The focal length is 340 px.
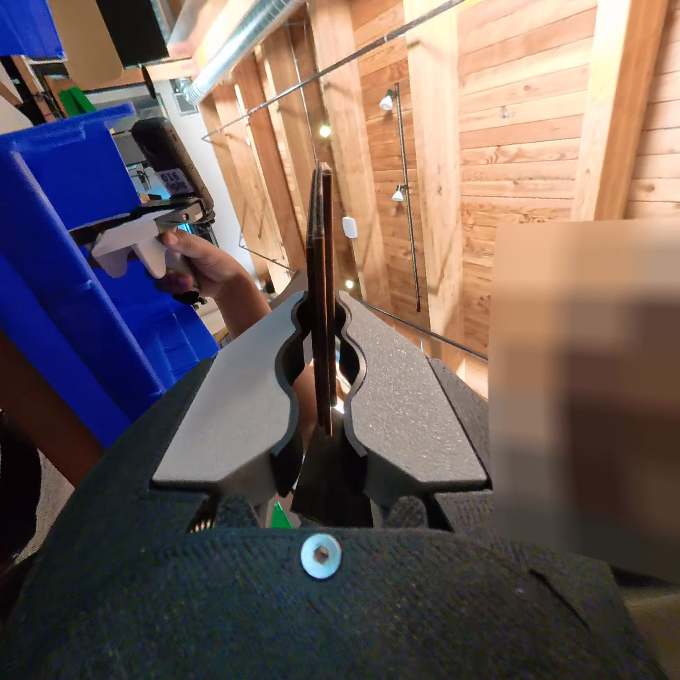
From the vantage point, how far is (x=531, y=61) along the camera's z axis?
2.18 meters

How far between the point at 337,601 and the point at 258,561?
12mm

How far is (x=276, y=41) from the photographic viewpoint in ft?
12.94

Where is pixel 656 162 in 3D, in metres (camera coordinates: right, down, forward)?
(1.797, -1.020, 1.951)

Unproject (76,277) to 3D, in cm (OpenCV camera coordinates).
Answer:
(-12.7, -3.1, 15.5)

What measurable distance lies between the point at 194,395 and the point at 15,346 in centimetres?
17.4

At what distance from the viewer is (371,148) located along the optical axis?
12.244 ft

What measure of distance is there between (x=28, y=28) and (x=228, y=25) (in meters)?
5.08

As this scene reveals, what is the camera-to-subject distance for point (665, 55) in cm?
173.1

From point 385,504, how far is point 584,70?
9.571ft

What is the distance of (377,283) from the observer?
4564 mm

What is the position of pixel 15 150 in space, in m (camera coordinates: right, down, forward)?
(-0.131, -0.077, 0.127)

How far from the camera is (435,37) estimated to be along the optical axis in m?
2.38

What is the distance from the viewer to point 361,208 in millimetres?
4006

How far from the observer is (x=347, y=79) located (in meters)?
3.33

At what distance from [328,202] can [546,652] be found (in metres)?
0.12

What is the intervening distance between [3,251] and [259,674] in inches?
7.31

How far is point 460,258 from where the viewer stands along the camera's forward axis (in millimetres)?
3397
